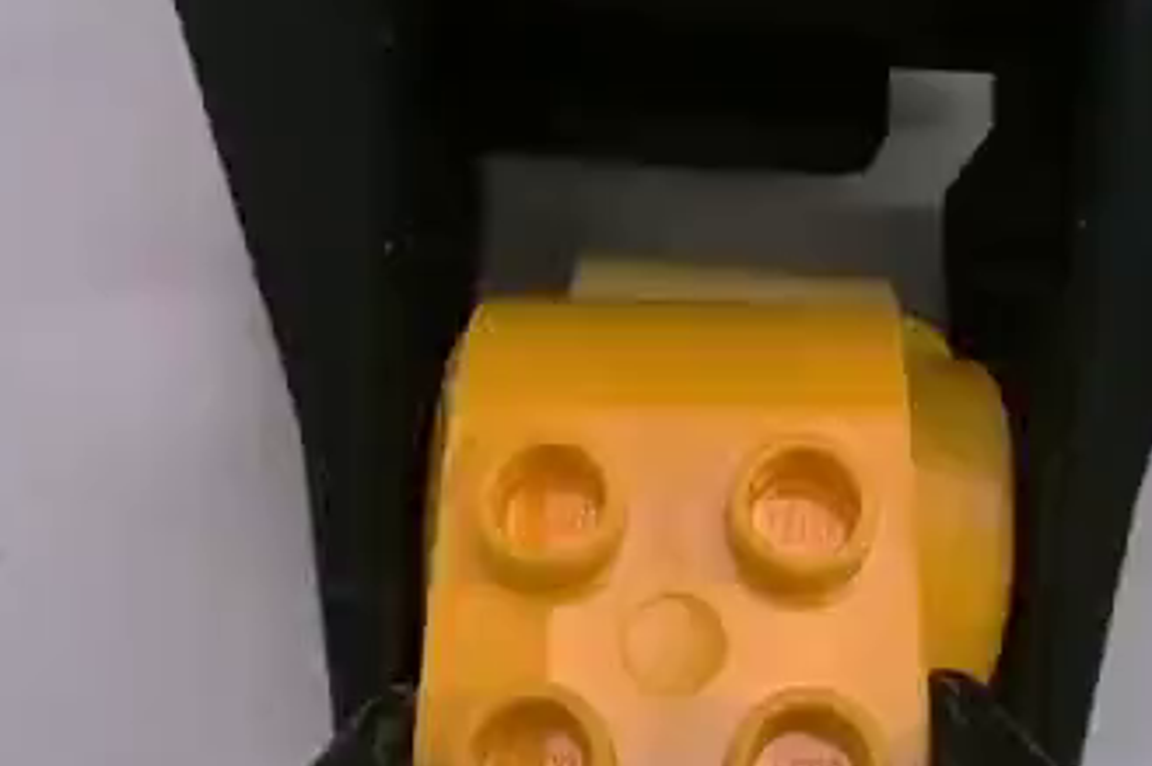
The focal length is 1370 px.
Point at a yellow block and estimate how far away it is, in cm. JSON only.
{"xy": [712, 554], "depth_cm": 8.9}
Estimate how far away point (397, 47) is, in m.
0.120
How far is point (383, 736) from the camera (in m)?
0.083
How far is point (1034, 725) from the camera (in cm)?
12.4
